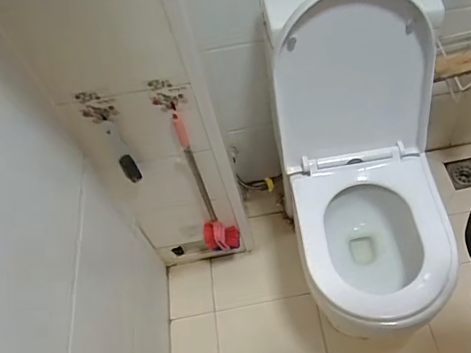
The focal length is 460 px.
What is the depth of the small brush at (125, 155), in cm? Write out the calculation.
Opposite edges: (105, 120), (137, 183)
Actual size parallel to the image plane ≈ 15.0 cm
Size in pixels = √((137 - 105)² + (183 - 120)²) = 71 px
Depth = focal length × actual size / size in pixels = 460 × 15.0 / 71 = 97.2 cm
